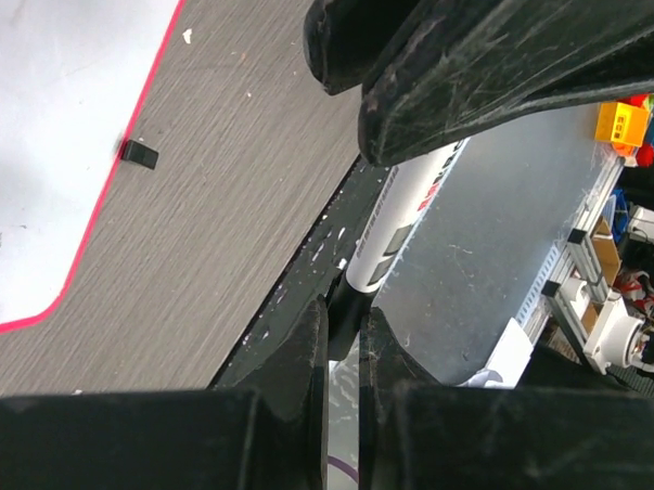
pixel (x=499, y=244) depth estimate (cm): 69.3
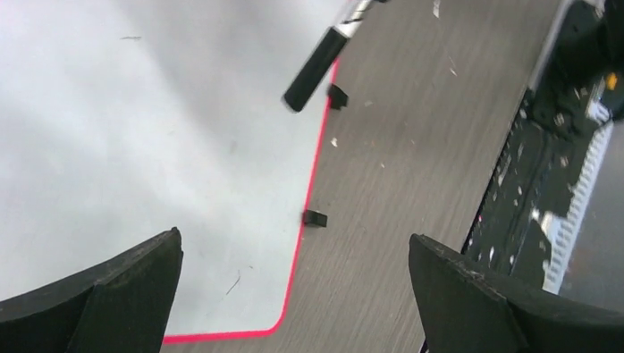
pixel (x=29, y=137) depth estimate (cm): 18.5
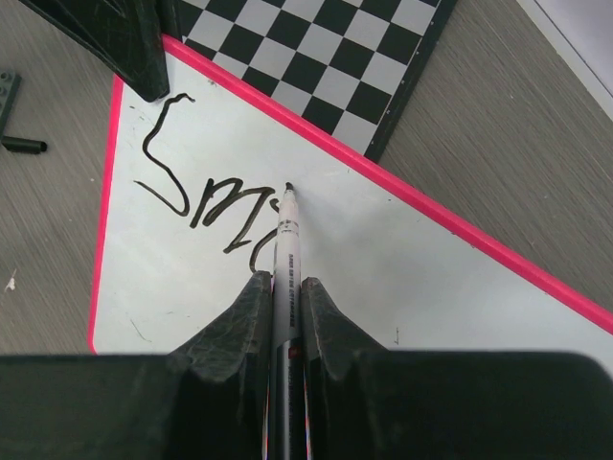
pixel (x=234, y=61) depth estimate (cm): 41.5
